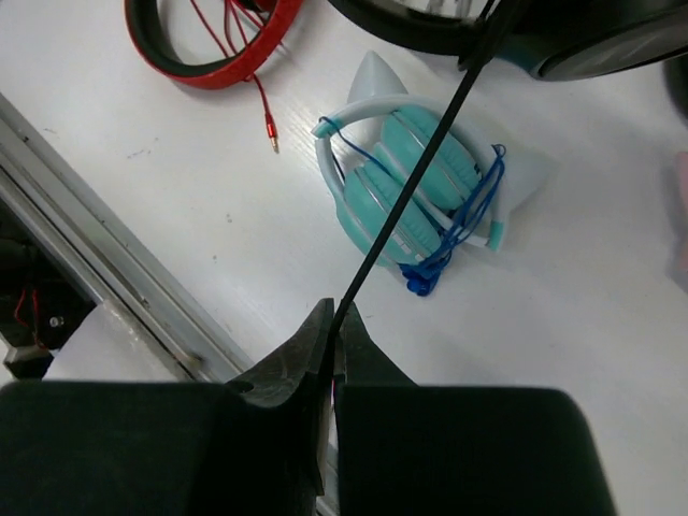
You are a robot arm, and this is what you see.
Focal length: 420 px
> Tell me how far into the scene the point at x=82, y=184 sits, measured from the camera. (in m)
Somewhere near 0.449 meters.
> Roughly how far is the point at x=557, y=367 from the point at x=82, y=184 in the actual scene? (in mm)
The distance is about 498 millimeters.
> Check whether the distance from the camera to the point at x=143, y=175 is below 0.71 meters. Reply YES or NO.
YES
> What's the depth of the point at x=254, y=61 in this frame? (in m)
Its depth is about 0.375 meters.
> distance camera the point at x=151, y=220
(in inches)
Somewhere near 16.8 inches.
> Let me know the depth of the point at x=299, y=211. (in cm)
Its depth is about 39.1 centimeters.
